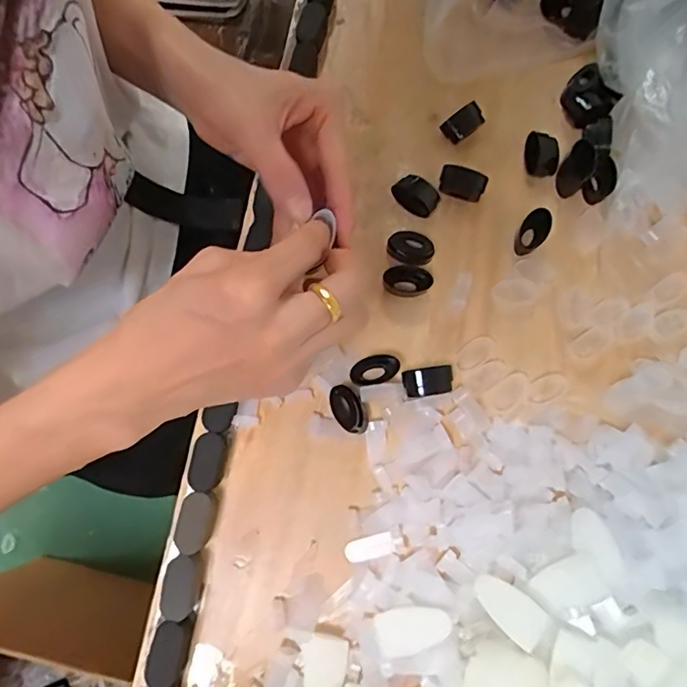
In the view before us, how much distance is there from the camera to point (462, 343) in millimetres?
363

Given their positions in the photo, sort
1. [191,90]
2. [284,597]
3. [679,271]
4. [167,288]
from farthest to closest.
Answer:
[679,271], [284,597], [191,90], [167,288]

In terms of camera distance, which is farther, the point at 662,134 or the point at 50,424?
the point at 662,134

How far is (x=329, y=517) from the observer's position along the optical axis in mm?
338

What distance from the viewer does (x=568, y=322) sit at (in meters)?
0.361

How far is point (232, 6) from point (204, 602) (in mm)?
659

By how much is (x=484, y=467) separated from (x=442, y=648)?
0.112m

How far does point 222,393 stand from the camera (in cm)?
23.9

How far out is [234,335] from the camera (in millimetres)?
219

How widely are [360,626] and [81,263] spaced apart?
27.8 cm

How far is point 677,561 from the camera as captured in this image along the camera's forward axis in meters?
0.309

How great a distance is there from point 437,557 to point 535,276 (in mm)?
206

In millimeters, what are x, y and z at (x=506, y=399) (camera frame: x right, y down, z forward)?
(113, 39, 350)

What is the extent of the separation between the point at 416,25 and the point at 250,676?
0.490m

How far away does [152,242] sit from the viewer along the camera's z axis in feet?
1.270

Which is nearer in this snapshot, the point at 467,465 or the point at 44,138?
the point at 44,138

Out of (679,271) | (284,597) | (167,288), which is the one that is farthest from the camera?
(679,271)

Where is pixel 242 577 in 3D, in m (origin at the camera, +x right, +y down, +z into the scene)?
(-0.066, 0.152, 0.329)

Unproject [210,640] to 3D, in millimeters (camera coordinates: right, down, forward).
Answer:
(-85, 189, 321)

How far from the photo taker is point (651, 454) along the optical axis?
332mm

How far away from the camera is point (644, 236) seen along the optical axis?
1.238 ft

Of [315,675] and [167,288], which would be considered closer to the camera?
[167,288]

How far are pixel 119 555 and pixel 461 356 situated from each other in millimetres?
812
